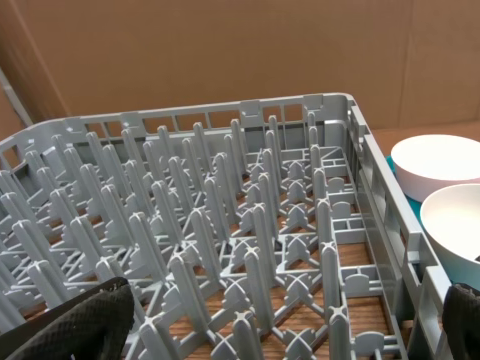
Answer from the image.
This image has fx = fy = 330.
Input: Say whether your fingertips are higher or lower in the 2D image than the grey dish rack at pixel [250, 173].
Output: Lower
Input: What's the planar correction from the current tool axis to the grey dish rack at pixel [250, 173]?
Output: Left by 2.3 in, then down by 5.1 in
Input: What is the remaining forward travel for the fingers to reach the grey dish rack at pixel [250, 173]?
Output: Roughly 14.5 in
